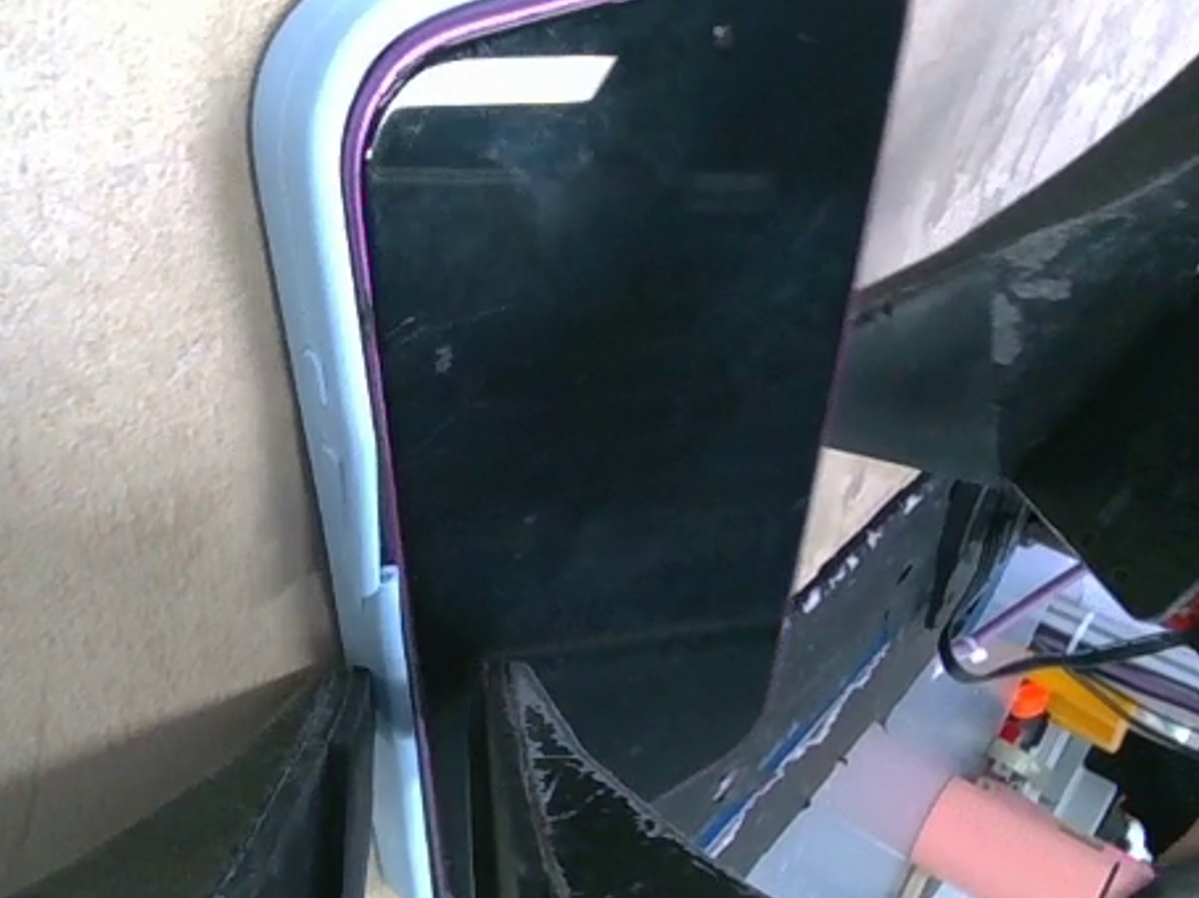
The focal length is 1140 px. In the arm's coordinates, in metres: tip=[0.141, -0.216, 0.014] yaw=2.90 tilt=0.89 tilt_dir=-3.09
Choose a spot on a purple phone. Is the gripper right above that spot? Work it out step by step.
Purple phone: pixel (611, 138)
Where the gripper would land: (424, 686)
Error right in the picture ≈ 0.013 m
Error up in the picture ≈ 0.072 m
Picture right, in the arm's axes = (cos(yaw), sin(yaw)) = (cos(2.90), sin(2.90)) = (-0.971, 0.239)
Picture up, in the arm's axes = (-sin(yaw), cos(yaw)) = (-0.239, -0.971)
Move = error right × picture right + error up × picture up = 0.013 × (-0.971, 0.239) + 0.072 × (-0.239, -0.971) = (-0.030, -0.067) m
New position = tip + move = (0.141, -0.216) + (-0.030, -0.067) = (0.111, -0.283) m
Distance to move = √((-0.030)² + (-0.067)²) = 0.073 m
Lined up (within 0.02 m)? 0.073 ≥ 0.02, so no
